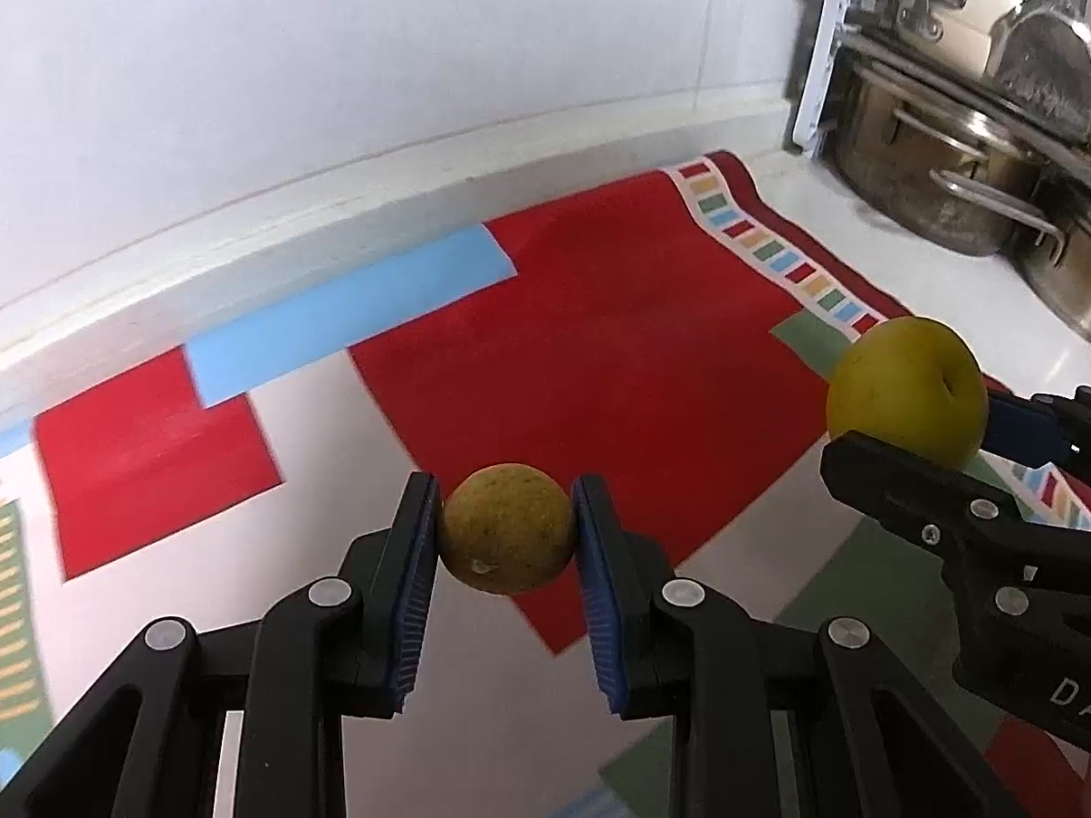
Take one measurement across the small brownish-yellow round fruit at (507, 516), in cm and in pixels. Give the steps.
True span ≈ 2.7 cm
Endpoints: (507, 463), (507, 594)
Span in the image = 594 - 463 = 131 px
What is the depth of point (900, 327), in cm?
11.8
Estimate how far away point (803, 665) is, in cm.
6.5
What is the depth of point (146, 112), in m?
0.175
